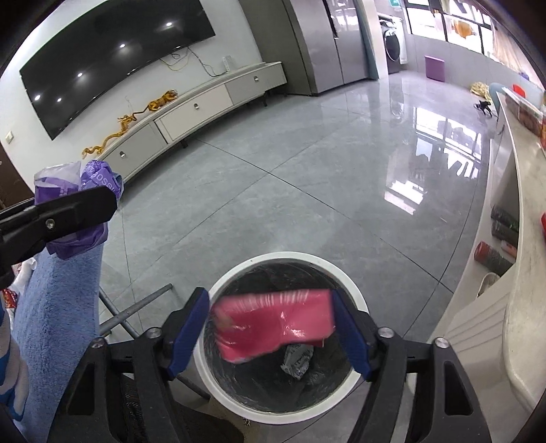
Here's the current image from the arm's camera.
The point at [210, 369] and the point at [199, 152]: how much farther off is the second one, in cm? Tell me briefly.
Something like 108.6 centimeters.
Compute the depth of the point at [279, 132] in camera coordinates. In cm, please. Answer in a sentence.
That's 117.1 centimeters.
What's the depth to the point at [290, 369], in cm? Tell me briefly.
Depth: 36.7 centimeters.
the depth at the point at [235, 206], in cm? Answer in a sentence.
The point at [235, 206] sits about 85.1 centimeters away.
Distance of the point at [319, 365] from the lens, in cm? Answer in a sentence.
I'd say 36.8 centimeters.
